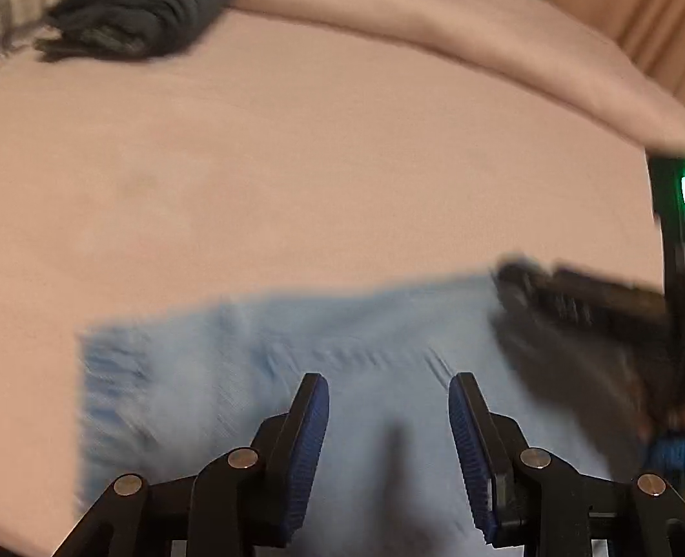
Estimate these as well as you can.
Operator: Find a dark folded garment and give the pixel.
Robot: <142, 9>
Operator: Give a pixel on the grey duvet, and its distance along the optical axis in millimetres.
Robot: I'd need a view that shows the grey duvet, and this one doesn't.
